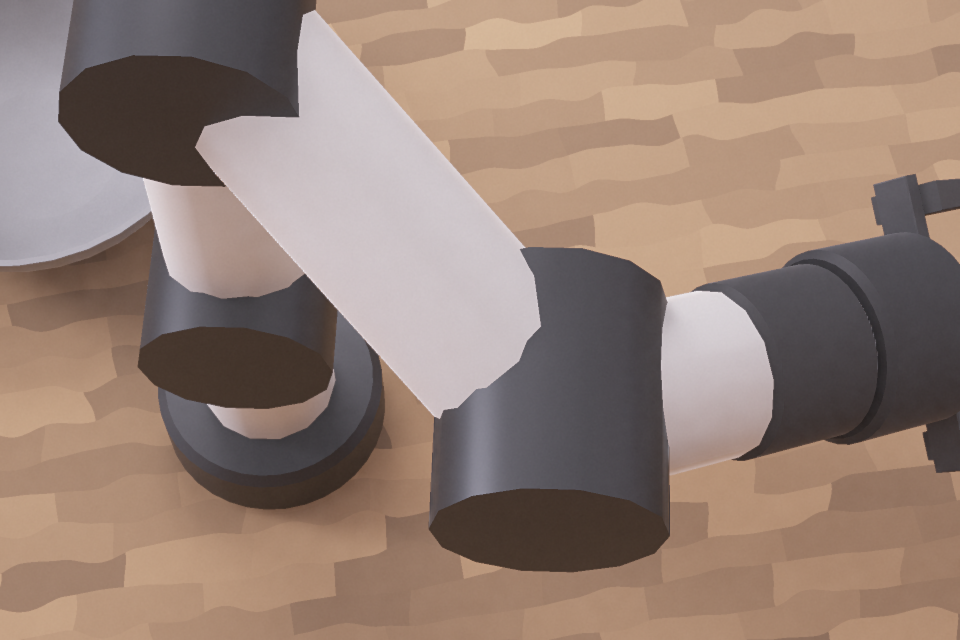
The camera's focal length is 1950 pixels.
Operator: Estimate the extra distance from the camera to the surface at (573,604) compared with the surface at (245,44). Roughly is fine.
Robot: Close to 0.28 m.
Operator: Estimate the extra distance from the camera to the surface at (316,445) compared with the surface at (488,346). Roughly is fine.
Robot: Close to 0.25 m.
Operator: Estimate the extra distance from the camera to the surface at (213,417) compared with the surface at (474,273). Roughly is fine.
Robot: Close to 0.26 m.
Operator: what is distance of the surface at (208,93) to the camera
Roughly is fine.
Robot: Its depth is about 0.59 m.
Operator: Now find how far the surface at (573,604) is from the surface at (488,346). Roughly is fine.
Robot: 0.28 m
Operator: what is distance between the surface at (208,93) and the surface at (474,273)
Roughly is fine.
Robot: About 0.10 m.
